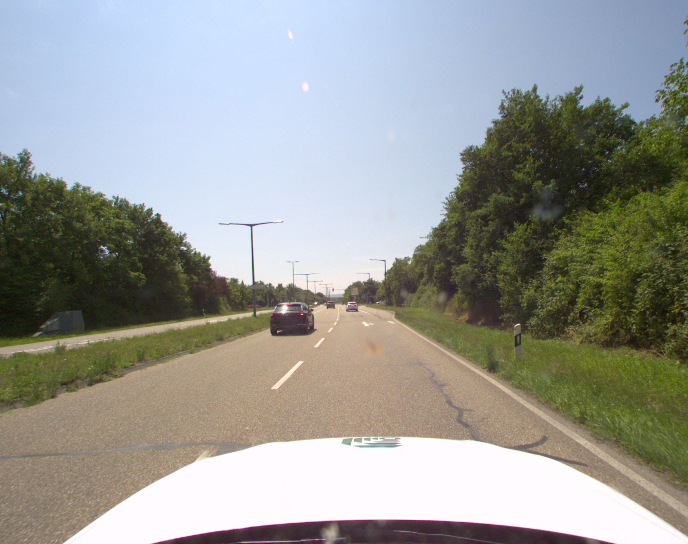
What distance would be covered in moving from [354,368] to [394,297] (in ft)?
236

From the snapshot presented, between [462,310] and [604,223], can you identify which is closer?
[604,223]

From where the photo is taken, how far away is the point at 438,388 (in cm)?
605

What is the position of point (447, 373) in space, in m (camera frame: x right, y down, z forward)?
(2.11, 2.03, 7.08)

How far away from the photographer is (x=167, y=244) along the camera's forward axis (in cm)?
4514

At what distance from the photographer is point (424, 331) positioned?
1578 cm

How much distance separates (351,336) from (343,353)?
15.6 feet

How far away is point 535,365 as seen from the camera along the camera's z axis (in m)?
6.24

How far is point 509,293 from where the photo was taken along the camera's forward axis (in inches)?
619

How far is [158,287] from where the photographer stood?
41293mm

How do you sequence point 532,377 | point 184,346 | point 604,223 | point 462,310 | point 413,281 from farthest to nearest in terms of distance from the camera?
1. point 413,281
2. point 462,310
3. point 604,223
4. point 184,346
5. point 532,377

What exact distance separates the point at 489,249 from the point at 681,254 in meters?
10.3

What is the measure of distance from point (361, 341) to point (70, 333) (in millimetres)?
20340

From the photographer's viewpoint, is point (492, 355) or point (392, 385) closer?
point (392, 385)

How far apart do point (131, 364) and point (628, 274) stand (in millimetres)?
13018

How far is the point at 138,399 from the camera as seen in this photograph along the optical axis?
6.04m

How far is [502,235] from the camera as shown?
60.4ft

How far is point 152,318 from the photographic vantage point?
4162 centimetres

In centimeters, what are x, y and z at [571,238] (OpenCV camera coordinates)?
(969, -138, 1488)

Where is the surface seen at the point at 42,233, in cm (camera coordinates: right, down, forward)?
(-2032, -249, 2629)

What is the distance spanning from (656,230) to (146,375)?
43.1 ft

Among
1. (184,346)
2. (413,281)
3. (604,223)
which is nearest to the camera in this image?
(184,346)

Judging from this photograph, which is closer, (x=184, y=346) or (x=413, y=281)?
(x=184, y=346)
